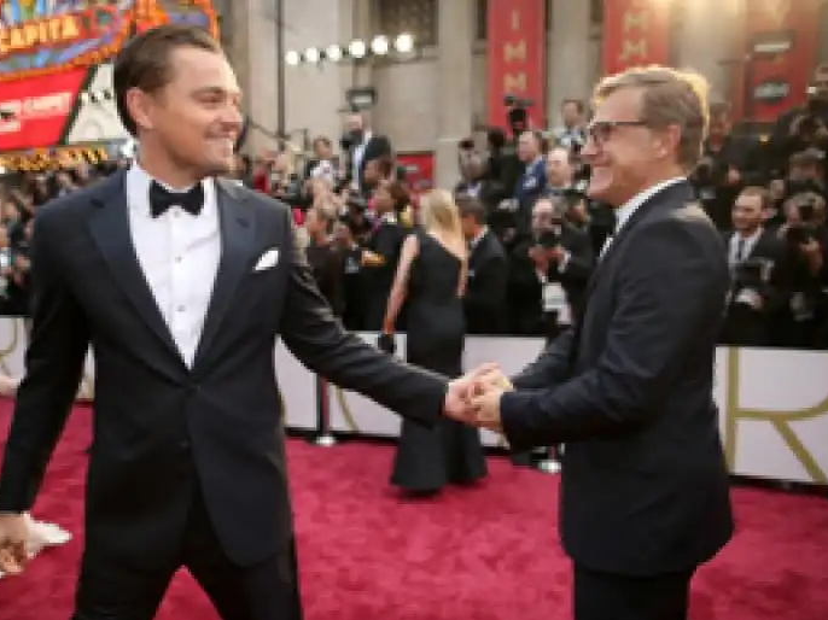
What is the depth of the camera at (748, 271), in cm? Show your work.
Edges: (733, 278), (767, 278)
Real span ≈ 20.9 cm
Span in the image = 767 − 733 = 34 px
Focal length ≈ 780 px
Depth = focal length × real span ÷ span in the image = 780 × 20.9 ÷ 34 = 479.5 cm
